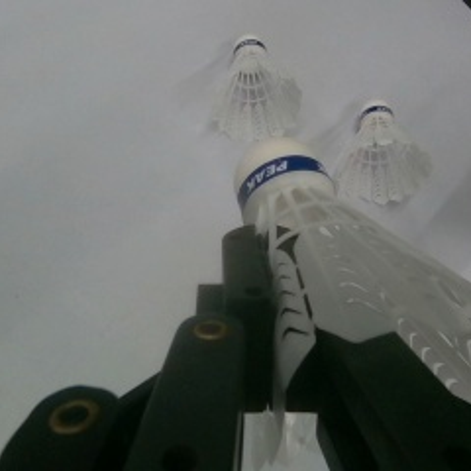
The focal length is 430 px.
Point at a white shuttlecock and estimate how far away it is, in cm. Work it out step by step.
Pixel: (258, 97)
Edge pixels: (245, 141), (272, 63)
Size in pixels = sqrt((272 - 245)^2 + (141 - 63)^2) = 83 px
Physical size ≈ 5.7 cm
Depth = focal length * physical size / size in pixels = 430 * 5.7 / 83 = 29.5 cm
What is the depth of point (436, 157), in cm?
35.9
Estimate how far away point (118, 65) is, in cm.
30.4
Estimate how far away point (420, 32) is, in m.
0.40
